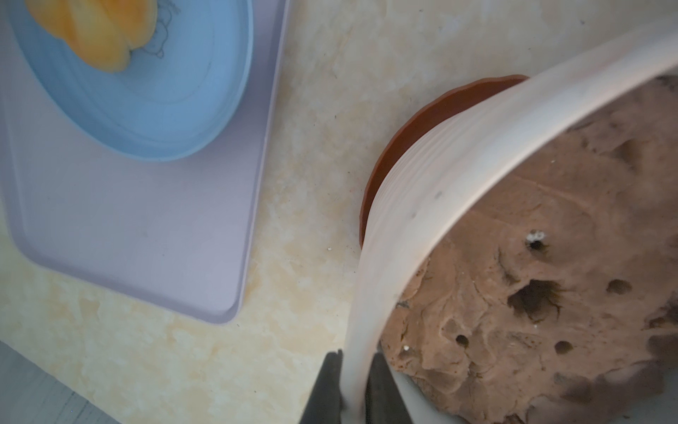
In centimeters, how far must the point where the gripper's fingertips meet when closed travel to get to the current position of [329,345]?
19.8

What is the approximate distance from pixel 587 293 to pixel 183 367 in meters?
0.400

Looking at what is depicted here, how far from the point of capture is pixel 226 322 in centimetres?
27.2

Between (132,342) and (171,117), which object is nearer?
(171,117)

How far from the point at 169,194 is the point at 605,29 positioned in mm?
378

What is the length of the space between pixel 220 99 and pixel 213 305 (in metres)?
0.202

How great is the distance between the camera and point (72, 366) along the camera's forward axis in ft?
1.056

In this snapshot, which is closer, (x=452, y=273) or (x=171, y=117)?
(x=452, y=273)

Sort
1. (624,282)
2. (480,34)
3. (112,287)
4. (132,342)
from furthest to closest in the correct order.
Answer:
(132,342) > (112,287) > (480,34) > (624,282)

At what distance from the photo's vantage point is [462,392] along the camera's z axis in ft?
0.451

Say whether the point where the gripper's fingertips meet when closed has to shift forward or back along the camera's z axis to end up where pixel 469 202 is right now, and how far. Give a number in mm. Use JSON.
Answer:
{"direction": "back", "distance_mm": 44}

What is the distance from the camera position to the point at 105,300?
0.924ft

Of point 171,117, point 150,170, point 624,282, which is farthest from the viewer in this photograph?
point 150,170

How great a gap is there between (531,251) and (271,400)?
34.2 centimetres

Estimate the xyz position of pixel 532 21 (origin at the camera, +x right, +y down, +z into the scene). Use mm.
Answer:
(136, -136, 172)

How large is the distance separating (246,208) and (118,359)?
0.928 ft

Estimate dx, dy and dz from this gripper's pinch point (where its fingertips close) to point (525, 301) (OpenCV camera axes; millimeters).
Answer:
(88, -14, 20)

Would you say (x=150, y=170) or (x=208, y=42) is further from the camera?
(x=150, y=170)

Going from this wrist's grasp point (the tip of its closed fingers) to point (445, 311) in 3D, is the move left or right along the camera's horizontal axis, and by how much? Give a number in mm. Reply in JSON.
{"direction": "right", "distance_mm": 51}

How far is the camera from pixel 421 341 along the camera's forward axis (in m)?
0.130

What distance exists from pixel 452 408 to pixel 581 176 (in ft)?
0.432

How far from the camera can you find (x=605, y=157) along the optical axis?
0.090 metres

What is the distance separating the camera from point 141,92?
202 mm

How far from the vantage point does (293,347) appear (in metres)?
0.279

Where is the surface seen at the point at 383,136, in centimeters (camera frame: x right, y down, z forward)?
(3.3, -6.7, 20.3)

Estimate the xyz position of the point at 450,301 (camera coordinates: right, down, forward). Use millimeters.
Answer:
(53, 38, 120)

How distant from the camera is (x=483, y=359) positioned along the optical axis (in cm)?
12.7
